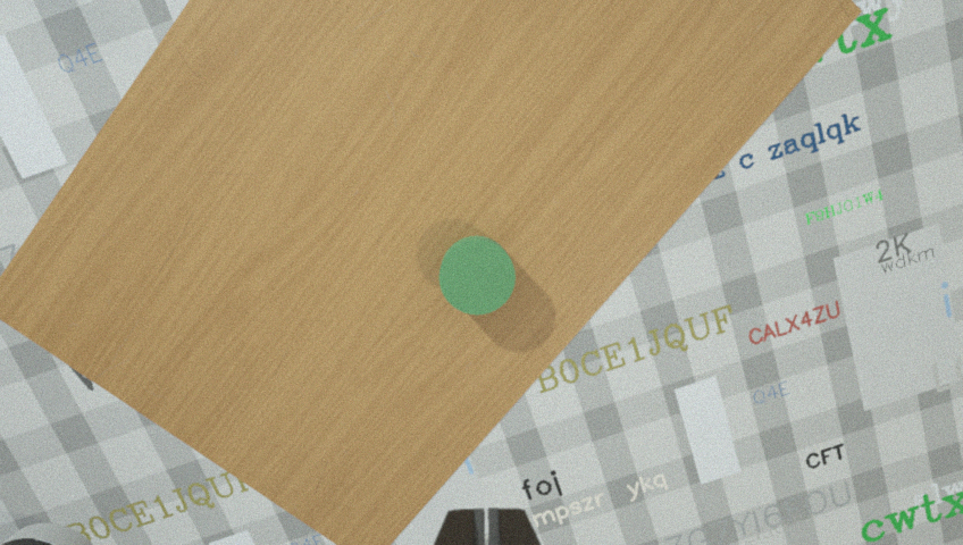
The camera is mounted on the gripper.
does the cylinder fall within 90 millimeters of gripper tips Answer: no
Fingertip proximity: the point at x=182, y=170 or the point at x=53, y=434? Use a full sentence. Answer: Checking the point at x=182, y=170 against the point at x=53, y=434, the one nearer my gripper is the point at x=182, y=170.
With depth held fixed, what translation aligns the gripper with the point at x=827, y=124 (mm)? Use a full sentence. Answer: The gripper is lined up with the point at x=827, y=124 once it moves 218 millimeters to the right and 97 millimeters up.
